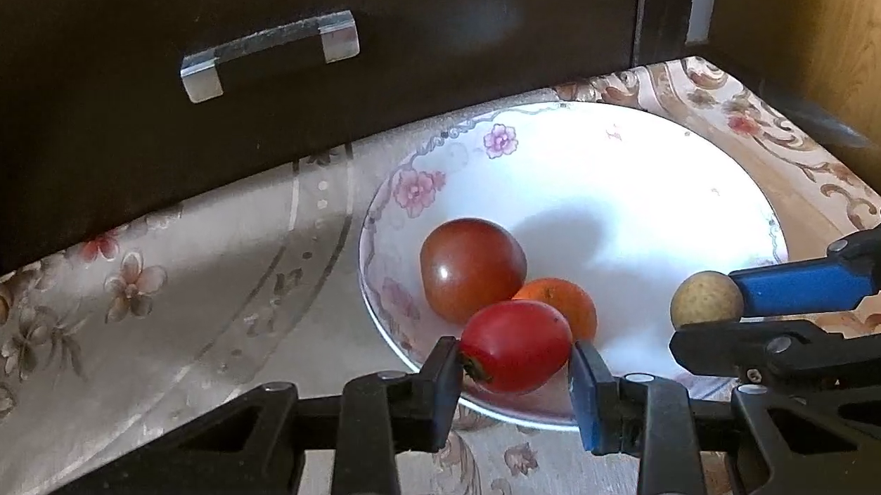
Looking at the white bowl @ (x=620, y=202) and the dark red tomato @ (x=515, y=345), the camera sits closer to the dark red tomato.
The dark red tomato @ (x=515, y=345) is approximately 3 cm in width.
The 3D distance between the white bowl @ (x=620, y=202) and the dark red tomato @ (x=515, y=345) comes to 14 cm.
